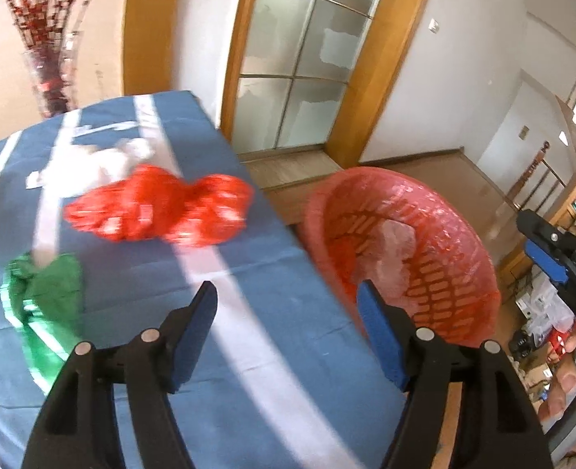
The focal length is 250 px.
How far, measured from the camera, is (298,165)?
1595 mm

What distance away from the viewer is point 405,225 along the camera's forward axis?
0.38m

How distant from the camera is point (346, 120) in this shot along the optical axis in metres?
1.51

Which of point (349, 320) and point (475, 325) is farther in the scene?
point (475, 325)

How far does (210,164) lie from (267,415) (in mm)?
229

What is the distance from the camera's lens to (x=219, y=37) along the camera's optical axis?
0.61 metres

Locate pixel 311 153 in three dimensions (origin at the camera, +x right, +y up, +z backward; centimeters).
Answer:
(17.1, 57.5, -172.6)

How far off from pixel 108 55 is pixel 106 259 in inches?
28.30

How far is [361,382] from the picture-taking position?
142mm

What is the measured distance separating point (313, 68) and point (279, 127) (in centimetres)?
41.9

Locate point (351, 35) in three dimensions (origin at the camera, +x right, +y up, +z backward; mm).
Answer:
(379, 1166, -1108)

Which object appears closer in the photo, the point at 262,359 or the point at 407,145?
the point at 262,359

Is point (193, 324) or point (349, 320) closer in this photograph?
point (193, 324)

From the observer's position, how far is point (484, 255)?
0.902 ft

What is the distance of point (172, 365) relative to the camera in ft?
0.20

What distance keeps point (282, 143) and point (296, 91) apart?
1.204ft

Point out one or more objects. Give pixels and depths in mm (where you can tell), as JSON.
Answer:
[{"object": "blue striped table", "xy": [249, 365], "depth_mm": 135}, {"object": "crinkled red plastic bag", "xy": [159, 209], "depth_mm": 152}, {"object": "green bag", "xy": [45, 300]}]

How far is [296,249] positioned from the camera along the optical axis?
0.20 m
